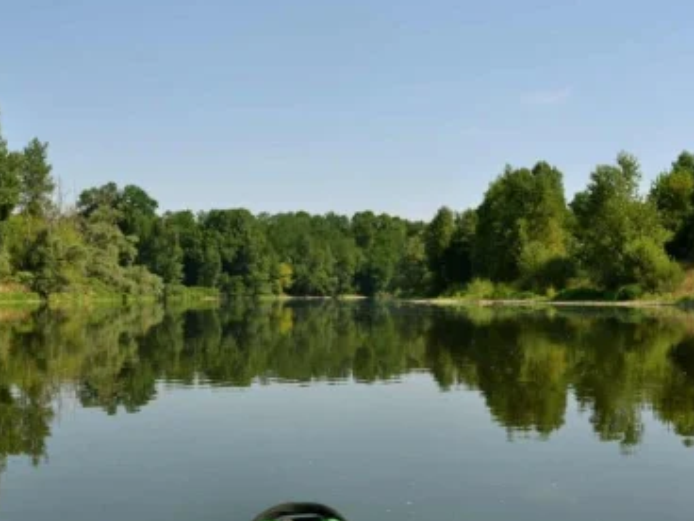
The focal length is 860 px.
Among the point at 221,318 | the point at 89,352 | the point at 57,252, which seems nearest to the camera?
the point at 89,352

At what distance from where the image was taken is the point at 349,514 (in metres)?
8.41

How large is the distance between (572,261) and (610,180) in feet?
26.8

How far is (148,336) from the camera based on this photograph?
34.2 metres

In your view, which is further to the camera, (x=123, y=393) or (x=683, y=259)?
(x=683, y=259)

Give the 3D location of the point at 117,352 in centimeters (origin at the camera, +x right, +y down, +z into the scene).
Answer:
(-721, 288, 2667)

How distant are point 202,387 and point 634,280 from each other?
52468 millimetres

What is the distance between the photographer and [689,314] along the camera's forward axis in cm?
4508

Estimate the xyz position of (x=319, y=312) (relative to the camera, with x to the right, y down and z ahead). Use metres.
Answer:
(-2.22, 4.13, 68.82)

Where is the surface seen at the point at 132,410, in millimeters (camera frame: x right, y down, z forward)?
(-3770, 2641, 14961)

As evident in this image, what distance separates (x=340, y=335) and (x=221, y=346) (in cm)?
845

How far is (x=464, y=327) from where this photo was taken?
1575 inches

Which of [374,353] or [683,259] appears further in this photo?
[683,259]

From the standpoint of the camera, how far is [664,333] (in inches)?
1229

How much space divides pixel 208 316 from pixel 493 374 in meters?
39.7

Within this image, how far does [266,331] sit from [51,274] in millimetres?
45148

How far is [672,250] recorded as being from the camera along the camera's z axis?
68.1 m

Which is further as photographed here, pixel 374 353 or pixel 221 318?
pixel 221 318

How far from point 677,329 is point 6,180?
5455 centimetres

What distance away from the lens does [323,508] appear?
6.30 meters

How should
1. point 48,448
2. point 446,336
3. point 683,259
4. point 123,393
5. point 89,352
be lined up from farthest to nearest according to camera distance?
point 683,259
point 446,336
point 89,352
point 123,393
point 48,448

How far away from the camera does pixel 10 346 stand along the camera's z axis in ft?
89.4

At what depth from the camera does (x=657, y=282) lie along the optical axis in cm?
6174
